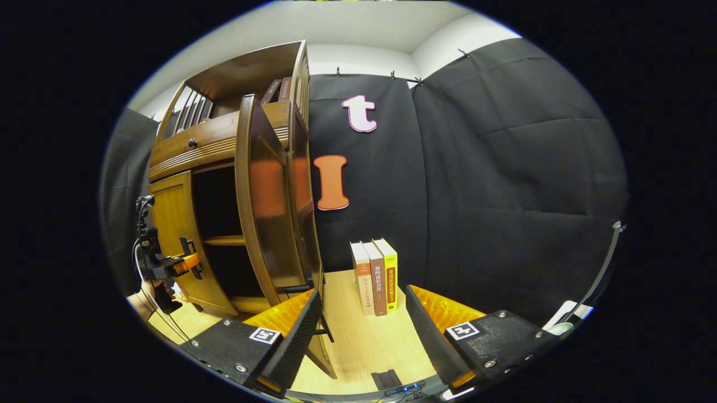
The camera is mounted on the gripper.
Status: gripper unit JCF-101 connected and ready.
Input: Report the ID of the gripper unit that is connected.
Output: JCF-101
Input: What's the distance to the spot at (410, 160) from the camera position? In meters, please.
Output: 1.009
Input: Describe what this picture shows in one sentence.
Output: A fisheye view shows a gripper with orange and black jaws facing a brown wooden cabinet with an open door, a few upright items on a pale wooden surface, and black curtains with two letter cutouts.
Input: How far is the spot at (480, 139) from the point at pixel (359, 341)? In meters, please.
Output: 1.068
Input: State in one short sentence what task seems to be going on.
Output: A gripper seems to be handling items around an open wooden cabinet.
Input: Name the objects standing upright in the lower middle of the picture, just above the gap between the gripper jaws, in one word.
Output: Books
